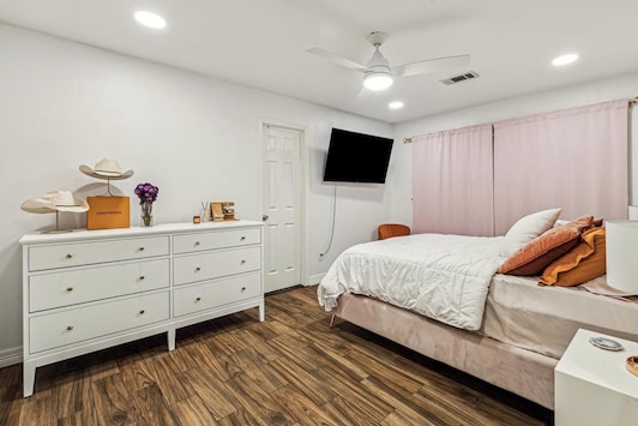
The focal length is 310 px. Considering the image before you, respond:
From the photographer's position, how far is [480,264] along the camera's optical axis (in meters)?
2.08

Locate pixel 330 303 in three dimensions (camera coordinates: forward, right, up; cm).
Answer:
(282, 11, -81)

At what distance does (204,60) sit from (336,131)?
177cm

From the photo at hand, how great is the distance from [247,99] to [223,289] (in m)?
2.08

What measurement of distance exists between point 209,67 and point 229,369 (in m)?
2.65

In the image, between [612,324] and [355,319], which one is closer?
[612,324]

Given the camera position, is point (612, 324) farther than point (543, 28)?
No

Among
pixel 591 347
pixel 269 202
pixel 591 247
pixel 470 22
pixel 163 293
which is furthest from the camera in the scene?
pixel 269 202

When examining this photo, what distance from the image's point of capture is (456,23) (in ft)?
6.85

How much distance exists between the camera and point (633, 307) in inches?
56.2

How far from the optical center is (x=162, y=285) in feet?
8.19

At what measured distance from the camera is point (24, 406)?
1932 mm

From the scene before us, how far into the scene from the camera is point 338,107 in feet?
13.9

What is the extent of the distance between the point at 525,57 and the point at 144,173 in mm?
3586

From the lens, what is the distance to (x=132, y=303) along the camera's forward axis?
7.78 ft

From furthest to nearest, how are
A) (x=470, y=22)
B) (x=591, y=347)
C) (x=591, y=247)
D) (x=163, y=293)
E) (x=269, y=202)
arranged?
1. (x=269, y=202)
2. (x=163, y=293)
3. (x=470, y=22)
4. (x=591, y=247)
5. (x=591, y=347)

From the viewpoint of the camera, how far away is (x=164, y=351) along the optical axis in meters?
2.56

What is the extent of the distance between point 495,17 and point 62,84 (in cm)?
328

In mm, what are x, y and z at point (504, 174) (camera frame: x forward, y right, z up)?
(3702, 2341, 488)

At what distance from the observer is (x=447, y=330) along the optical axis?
2045 millimetres

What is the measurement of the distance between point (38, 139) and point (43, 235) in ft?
2.69

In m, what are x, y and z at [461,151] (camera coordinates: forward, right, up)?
(4.10, 1.98, 0.85)

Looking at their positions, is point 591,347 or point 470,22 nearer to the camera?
point 591,347
